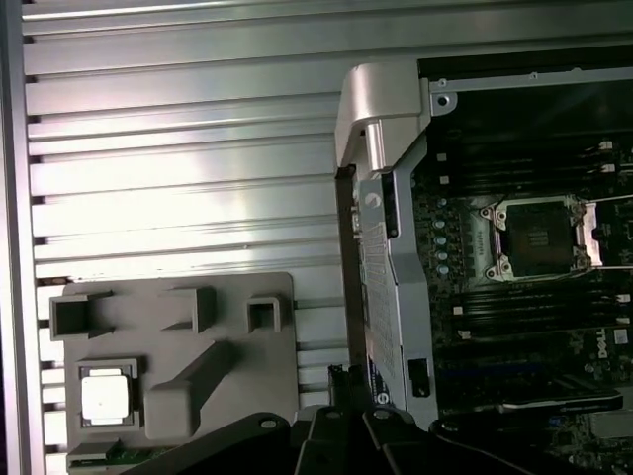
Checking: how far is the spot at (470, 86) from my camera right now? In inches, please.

Approx. 8.2in.

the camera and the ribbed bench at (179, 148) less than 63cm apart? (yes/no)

Yes.

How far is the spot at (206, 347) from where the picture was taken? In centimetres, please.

Approx. 36.3cm.

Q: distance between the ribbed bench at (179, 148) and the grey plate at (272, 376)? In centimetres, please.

Approx. 23.3cm.

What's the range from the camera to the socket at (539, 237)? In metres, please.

Approx. 0.352m.

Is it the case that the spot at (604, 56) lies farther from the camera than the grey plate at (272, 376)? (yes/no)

No.

